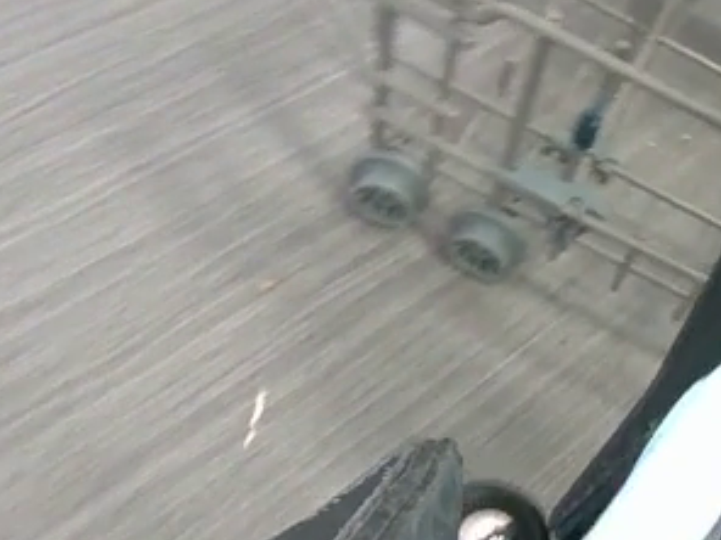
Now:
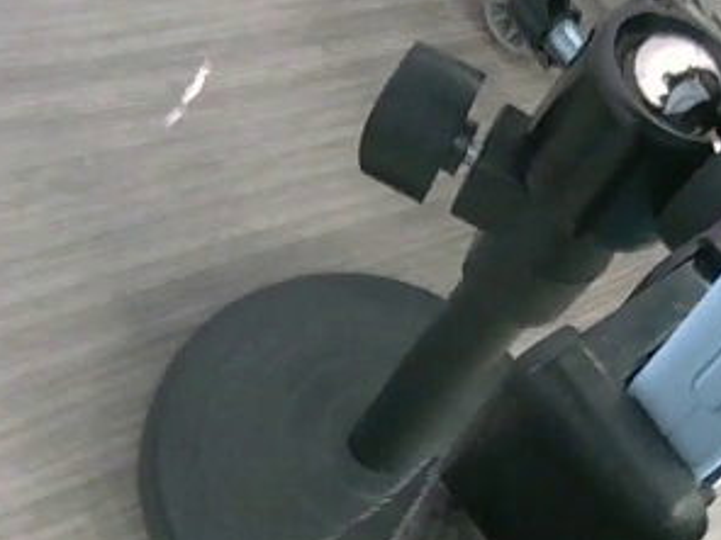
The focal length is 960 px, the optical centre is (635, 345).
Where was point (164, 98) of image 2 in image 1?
[238, 427]
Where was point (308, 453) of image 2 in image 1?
out of view
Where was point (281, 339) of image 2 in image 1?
out of view
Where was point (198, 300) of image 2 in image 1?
out of view
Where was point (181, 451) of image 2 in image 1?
out of view
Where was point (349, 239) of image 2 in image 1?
hidden
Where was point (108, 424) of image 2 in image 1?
out of view
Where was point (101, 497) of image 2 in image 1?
out of view
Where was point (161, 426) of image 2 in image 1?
out of view
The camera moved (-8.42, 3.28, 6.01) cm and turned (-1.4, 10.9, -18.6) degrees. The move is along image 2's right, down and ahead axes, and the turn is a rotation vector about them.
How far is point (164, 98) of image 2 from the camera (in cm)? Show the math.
Match in image 1: (238, 427)
Lens distortion: small
Corrected for the turn = (238, 427) rotated by (1.4, -10.9, 18.6) degrees = (4, 235)
Disparity in x = 4 - 164 = -160 px
Pixels from centre = 4 - 635 = -631 px
Depth = (focal length × move right - pixels from centre × move ahead) / disparity = (960 × (-8.42) - (-631) × 6.01) / (-160) = (-8083.2 - (-3792.31)) / (-160) = -4290.89 / (-160) = 26.8 cm
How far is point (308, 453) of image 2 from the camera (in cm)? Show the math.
Match in image 1: out of view, so can't triangulate
Depth ≈ 25.9 cm
